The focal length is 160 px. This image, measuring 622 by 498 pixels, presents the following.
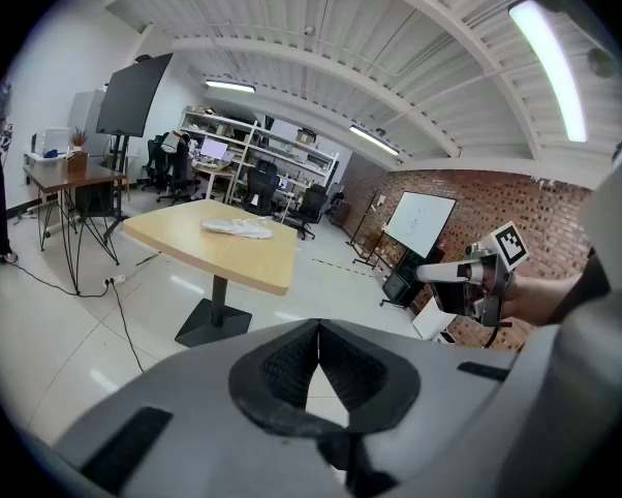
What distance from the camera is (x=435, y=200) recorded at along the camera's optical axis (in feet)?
5.90

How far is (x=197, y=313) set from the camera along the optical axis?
87.0 cm

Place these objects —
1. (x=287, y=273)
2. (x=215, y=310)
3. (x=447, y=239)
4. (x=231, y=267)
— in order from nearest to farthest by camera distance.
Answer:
1. (x=231, y=267)
2. (x=287, y=273)
3. (x=215, y=310)
4. (x=447, y=239)

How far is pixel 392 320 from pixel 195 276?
2199mm

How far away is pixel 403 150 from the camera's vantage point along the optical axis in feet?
10.22

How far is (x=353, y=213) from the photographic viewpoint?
538.7cm

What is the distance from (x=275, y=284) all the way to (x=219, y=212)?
574mm

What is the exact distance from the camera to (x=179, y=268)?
115.7 cm

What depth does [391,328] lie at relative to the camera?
158.8 centimetres

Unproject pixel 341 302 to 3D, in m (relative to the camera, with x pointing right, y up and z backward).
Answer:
(0.350, -0.617, -1.724)

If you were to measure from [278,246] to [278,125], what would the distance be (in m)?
6.65

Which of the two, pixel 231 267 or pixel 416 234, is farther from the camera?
pixel 416 234

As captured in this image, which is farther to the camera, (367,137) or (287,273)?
(367,137)

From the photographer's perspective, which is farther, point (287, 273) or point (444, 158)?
point (444, 158)

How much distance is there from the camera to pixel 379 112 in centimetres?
217.1

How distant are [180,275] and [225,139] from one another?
3156 mm

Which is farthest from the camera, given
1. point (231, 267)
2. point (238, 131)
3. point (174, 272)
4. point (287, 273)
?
point (238, 131)

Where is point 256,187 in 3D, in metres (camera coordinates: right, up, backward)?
(-0.792, 0.893, -2.108)

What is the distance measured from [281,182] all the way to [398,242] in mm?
2529

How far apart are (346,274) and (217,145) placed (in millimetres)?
3505

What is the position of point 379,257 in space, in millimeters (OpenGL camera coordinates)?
(1262, -165, -2706)

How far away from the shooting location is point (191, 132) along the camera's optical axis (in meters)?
2.57

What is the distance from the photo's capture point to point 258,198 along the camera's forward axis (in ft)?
7.12
